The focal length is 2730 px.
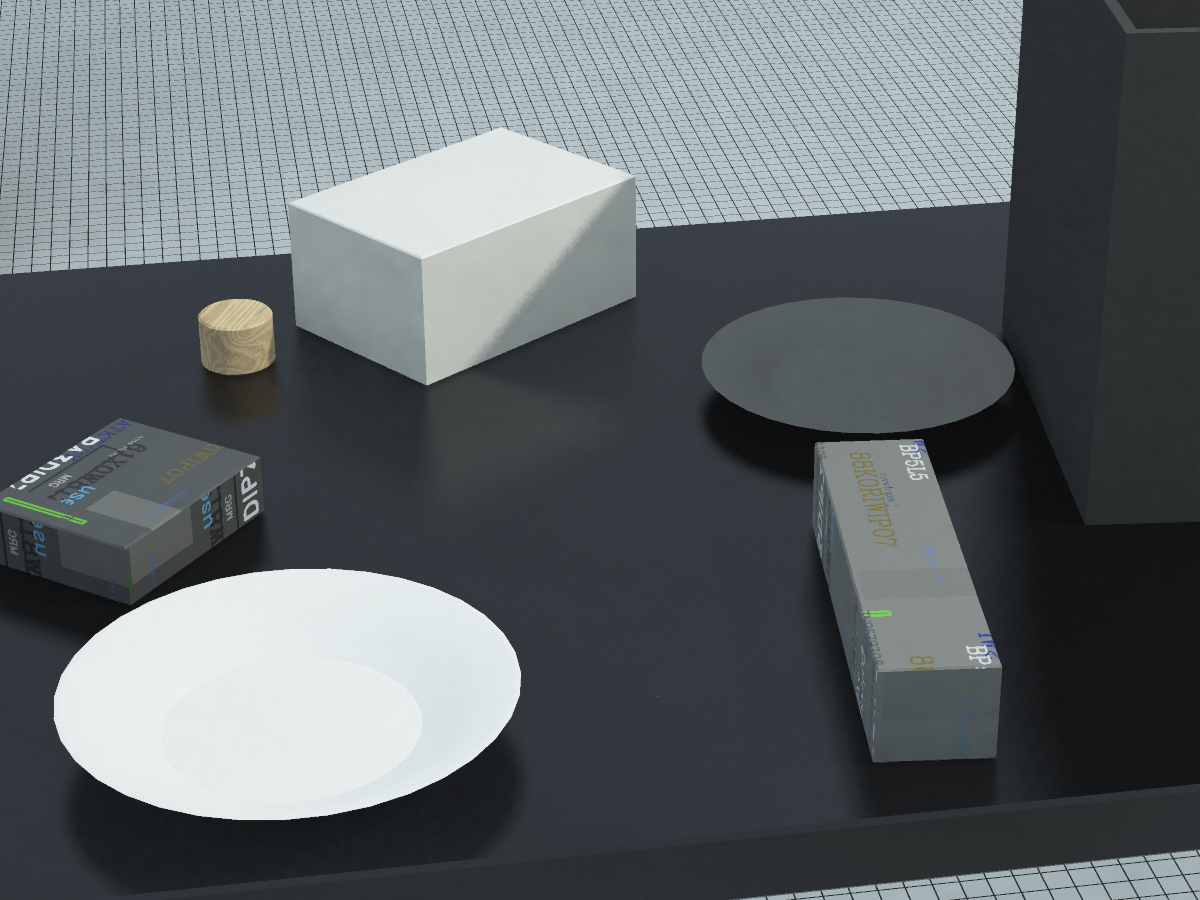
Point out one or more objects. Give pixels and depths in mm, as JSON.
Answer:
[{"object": "plate", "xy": [858, 365], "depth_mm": 1301}]

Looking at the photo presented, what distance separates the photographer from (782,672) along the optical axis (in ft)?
3.501

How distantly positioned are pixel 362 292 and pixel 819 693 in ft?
1.188

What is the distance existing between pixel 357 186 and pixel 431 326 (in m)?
0.101

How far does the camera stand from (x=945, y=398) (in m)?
1.264

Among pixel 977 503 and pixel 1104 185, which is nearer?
pixel 1104 185

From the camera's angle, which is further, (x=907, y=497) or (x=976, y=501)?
(x=976, y=501)

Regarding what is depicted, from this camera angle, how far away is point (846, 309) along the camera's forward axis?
133.6 cm

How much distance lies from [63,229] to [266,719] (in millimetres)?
2370

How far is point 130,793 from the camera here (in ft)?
3.144

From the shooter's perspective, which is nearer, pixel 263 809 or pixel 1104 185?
pixel 263 809

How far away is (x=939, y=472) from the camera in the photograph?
47.75 inches

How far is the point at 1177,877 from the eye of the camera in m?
2.140

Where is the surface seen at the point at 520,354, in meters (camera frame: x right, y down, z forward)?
(-0.039, -0.046, 1.324)

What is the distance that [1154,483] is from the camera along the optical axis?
116.1 cm

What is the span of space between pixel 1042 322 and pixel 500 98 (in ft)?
8.259

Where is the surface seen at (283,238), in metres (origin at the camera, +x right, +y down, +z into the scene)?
(-0.381, -0.254, 3.284)

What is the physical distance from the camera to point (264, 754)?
101.2 centimetres
